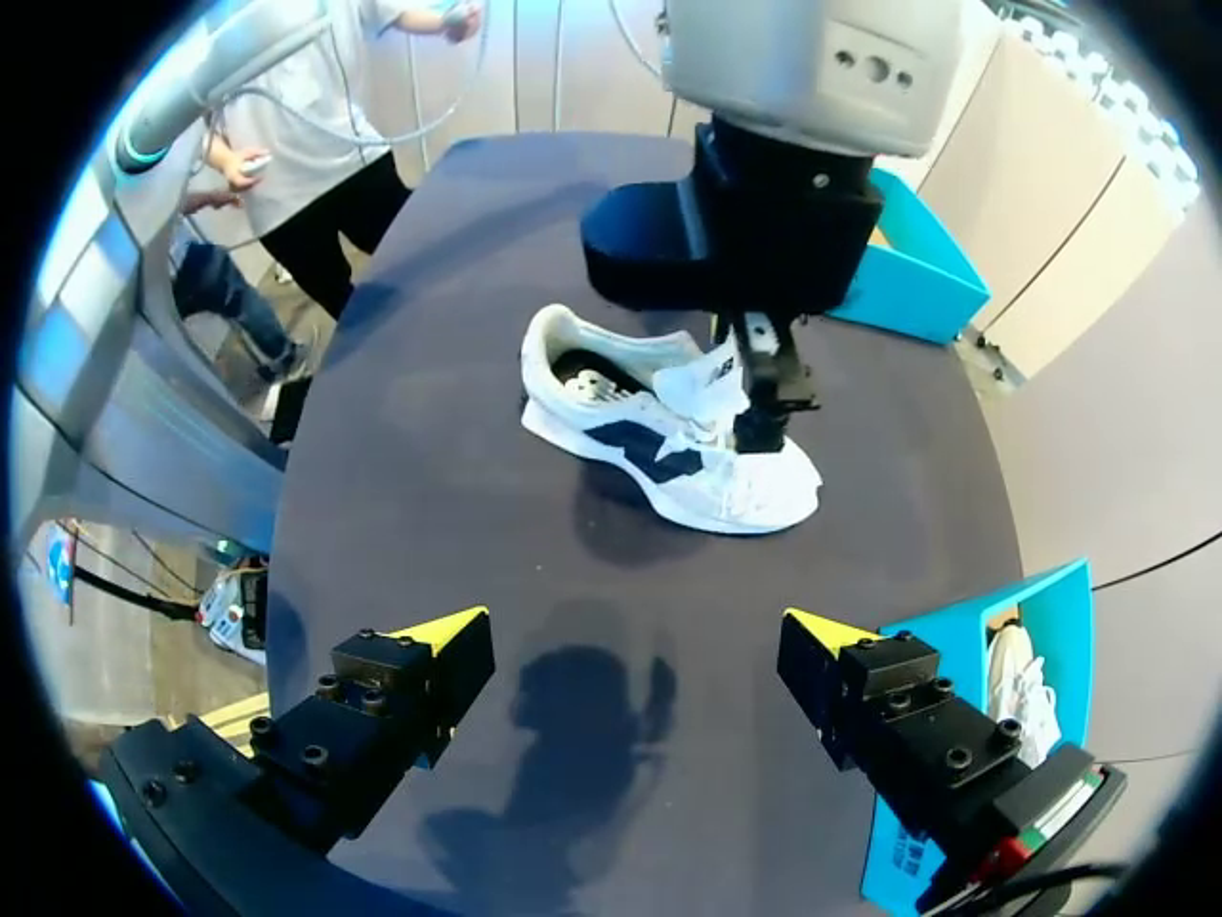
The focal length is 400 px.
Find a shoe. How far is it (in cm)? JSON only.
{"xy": [646, 405], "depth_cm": 29.7}
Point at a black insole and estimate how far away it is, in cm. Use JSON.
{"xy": [566, 367], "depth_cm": 35.0}
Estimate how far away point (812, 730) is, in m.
0.296
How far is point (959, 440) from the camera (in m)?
0.446
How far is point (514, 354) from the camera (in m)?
0.411
